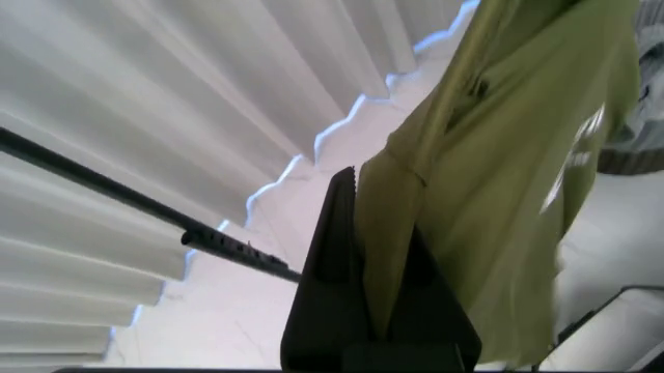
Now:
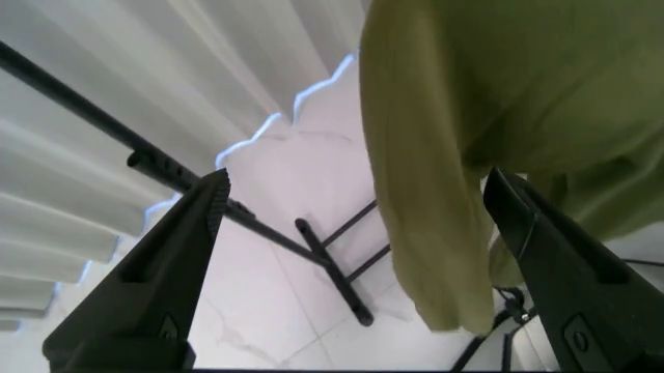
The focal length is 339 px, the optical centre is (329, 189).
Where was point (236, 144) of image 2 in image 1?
[263, 187]
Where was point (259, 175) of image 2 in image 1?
[288, 215]
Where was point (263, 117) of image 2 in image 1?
[287, 161]
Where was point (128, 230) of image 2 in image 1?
[172, 274]
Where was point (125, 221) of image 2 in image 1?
[168, 265]
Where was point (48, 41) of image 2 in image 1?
[101, 124]
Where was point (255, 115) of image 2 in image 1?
[280, 160]
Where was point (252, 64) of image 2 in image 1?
[273, 116]
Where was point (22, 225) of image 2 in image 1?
[83, 278]
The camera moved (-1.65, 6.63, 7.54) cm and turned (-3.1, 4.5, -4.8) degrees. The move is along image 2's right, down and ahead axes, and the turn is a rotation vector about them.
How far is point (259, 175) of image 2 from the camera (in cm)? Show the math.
Same point in image 1: (288, 215)
Lens distortion: small
Corrected for the turn = (288, 215) rotated by (3.1, -4.5, 4.8) degrees = (260, 192)
Shift in y = 192 - 175 = 17 px
Pixels from centre = 192 - 189 = 3 px
Depth = (focal length * move down - pixels from centre * move ahead) / shift = (339 * 6.63 - 3 * 7.54) / 17 = (2247.57 - 22.62) / 17 = 2224.95 / 17 = 130.9 cm
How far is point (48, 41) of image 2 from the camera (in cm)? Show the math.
Same point in image 1: (101, 124)
Lens distortion: small
Corrected for the turn = (101, 124) rotated by (3.1, -4.5, 4.8) degrees = (64, 79)
Shift in y = 79 - 41 = 38 px
Pixels from centre = 79 - 189 = -110 px
Depth = (focal length * move down - pixels from centre * move ahead) / shift = (339 * 6.63 - (-110) * 7.54) / 38 = (2247.57 - (-829.4)) / 38 = 3076.97 / 38 = 81.0 cm
